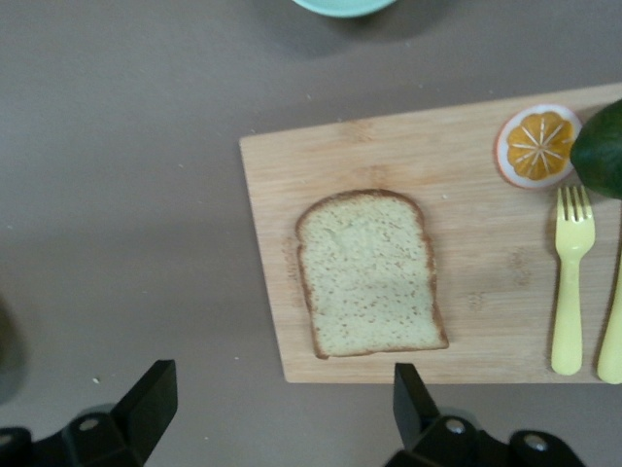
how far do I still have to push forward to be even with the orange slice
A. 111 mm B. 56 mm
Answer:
A
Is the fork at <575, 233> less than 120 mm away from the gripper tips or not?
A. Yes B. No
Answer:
B
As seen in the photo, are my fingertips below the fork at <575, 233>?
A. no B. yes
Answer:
B
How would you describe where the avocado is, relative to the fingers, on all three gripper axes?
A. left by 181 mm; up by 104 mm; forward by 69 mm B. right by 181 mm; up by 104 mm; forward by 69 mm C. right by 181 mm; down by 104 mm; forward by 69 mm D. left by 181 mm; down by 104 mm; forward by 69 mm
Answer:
B
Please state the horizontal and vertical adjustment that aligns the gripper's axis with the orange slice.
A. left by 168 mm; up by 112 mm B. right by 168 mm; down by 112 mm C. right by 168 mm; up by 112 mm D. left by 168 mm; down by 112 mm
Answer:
C
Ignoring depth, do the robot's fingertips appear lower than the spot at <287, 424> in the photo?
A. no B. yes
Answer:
A
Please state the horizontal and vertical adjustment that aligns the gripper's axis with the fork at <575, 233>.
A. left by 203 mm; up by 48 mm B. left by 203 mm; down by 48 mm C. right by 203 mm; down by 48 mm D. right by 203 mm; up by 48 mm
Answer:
D
